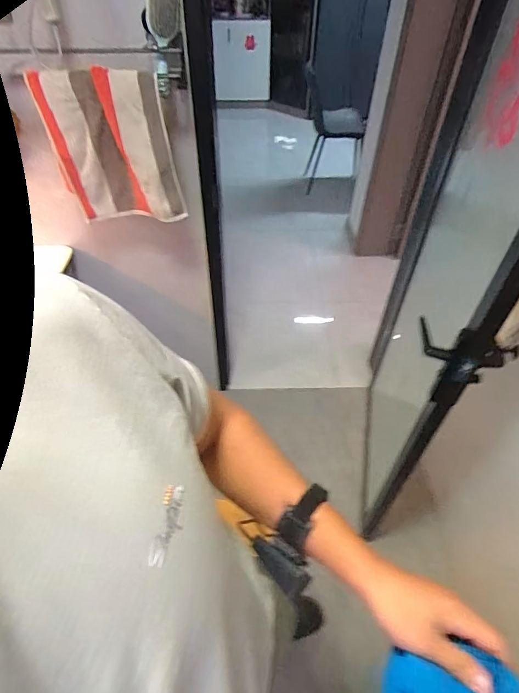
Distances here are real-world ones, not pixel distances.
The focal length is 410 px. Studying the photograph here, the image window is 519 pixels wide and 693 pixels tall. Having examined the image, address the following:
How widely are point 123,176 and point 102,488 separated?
3.385 feet

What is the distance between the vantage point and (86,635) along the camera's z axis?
0.19 metres

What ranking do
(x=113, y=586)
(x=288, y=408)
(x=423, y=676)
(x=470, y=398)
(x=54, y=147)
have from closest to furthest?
1. (x=113, y=586)
2. (x=423, y=676)
3. (x=54, y=147)
4. (x=470, y=398)
5. (x=288, y=408)

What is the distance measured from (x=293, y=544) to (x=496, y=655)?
191 millimetres

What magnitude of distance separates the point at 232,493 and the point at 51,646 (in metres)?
0.28

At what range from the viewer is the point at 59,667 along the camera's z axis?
183 mm

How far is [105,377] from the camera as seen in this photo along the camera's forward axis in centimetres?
24.2

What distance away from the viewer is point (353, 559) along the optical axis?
39.5cm

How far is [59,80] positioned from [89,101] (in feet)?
0.25

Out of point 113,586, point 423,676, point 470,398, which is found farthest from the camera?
point 470,398

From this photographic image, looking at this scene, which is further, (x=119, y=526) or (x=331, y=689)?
(x=331, y=689)

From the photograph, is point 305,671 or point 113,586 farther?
point 305,671

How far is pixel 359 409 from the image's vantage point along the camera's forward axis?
1.85 meters

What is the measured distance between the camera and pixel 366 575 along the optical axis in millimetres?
386

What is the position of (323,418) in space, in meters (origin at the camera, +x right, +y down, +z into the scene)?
(0.302, 0.338, 1.915)

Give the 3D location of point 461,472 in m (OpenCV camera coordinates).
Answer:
(0.597, 0.373, 1.200)

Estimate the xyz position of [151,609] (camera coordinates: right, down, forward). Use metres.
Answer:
(-0.060, 0.145, 0.223)

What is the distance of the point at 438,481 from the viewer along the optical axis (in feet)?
4.11

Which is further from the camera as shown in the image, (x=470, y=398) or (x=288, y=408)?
(x=288, y=408)

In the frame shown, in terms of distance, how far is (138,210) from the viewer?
1139 mm

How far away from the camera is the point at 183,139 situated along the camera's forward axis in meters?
1.11

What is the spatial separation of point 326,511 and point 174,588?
21.9 cm

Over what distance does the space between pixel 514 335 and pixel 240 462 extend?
92.1cm
